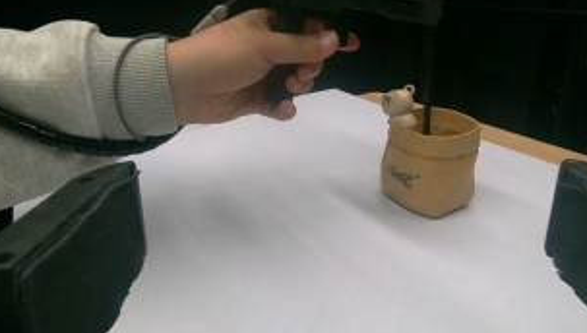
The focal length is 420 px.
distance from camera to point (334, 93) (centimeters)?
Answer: 72.2 cm
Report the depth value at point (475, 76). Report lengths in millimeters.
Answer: 1517 mm
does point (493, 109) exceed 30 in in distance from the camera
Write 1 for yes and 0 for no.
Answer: 1
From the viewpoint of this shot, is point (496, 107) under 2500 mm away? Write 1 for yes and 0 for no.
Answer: 1
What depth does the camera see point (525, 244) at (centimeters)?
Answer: 32.6 cm
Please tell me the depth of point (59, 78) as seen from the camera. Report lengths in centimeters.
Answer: 27.4 cm
